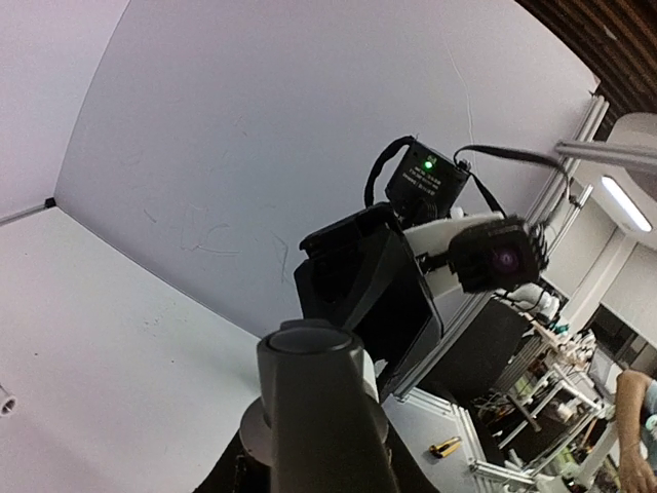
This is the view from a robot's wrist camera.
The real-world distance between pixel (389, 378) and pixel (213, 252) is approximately 66 cm.
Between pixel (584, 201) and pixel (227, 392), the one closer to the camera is pixel (227, 392).
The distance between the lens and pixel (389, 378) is 16 cm.
